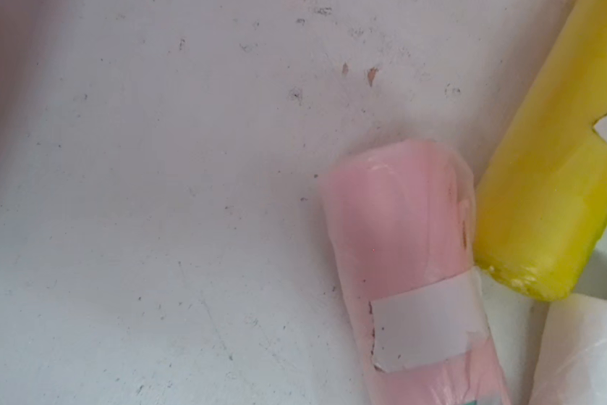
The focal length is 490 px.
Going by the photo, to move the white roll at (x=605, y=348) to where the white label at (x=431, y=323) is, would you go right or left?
left
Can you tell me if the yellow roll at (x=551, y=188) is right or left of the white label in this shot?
right
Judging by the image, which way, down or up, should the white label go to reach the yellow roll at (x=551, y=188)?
up
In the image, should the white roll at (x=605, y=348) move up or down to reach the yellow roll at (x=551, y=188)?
up
